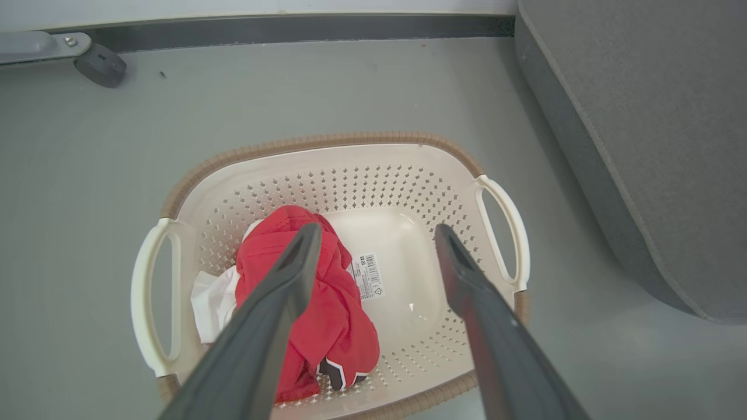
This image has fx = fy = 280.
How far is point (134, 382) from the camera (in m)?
0.308
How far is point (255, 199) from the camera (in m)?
0.305
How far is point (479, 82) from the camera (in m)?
0.537
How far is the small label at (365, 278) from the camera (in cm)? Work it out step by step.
Physical size: about 6.0 cm
Edges: (359, 255), (371, 299)
Size in the image = sqrt((371 - 359)^2 + (299 - 255)^2) = 46 px
Distance = focal length * physical size / size in the image = 280 * 6.0 / 46 = 36.5 cm
